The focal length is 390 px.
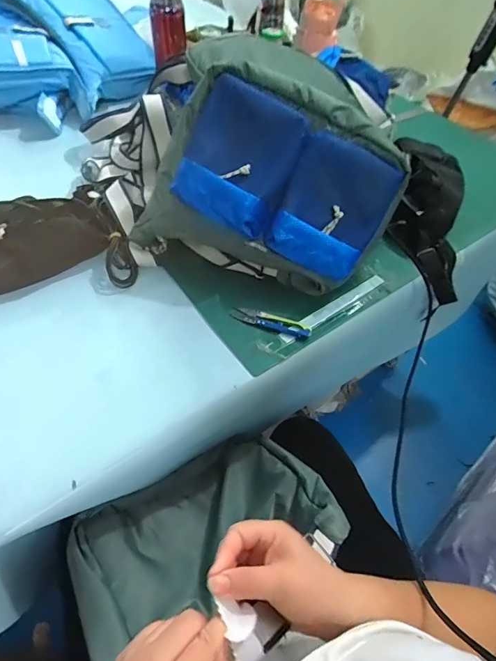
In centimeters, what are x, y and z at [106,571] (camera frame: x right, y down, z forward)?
(-16.7, 28.6, 46.0)

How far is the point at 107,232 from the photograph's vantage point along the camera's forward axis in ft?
1.97

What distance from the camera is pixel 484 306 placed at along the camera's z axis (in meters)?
1.58

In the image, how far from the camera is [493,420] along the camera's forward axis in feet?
4.24

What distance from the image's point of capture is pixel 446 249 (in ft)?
2.20

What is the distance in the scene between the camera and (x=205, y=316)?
0.57 meters

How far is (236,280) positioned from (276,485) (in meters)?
0.31

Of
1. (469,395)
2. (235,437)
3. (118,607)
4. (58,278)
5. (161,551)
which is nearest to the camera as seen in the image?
(118,607)

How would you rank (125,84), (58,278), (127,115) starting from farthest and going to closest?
(125,84) → (127,115) → (58,278)

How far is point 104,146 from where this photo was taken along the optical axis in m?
0.80

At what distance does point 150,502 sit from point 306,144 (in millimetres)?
558

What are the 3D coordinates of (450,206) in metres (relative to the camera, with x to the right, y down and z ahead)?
(0.359, -0.220, 0.683)

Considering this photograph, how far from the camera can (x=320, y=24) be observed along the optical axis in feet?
3.06

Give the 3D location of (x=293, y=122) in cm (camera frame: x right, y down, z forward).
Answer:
(6.2, -28.1, 51.8)

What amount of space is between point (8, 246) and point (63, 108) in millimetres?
523

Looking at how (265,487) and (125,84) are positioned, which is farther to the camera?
(125,84)

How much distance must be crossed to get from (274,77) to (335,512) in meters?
0.57

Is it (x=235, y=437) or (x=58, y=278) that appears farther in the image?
(x=235, y=437)

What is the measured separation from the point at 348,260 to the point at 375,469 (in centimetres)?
82.0

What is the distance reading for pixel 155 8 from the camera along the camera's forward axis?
837mm

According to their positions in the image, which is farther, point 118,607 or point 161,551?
point 161,551

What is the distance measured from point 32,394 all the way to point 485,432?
135.7cm

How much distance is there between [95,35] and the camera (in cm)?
91.9
